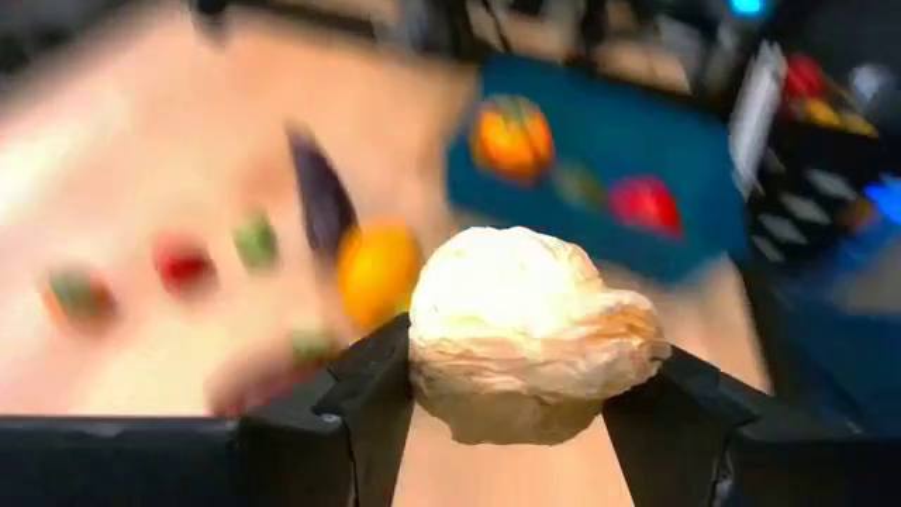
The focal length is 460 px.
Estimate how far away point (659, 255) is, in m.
0.39
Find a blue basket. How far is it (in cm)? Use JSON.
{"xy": [627, 134], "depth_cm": 52.8}
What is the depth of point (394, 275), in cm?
31.8
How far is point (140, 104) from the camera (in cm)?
46.6
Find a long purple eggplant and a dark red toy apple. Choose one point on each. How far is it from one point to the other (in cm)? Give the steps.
Long purple eggplant: at (330, 216), depth ≈ 35.4 cm
Dark red toy apple: at (642, 203), depth ≈ 43.3 cm
Difference in the image plane ≈ 27.7 cm
Depth difference = 43.3 - 35.4 = 7.9 cm
Distance = √(difference in the image plane² + depth difference²) = √(27.7² + 7.9²) = 28.8 cm
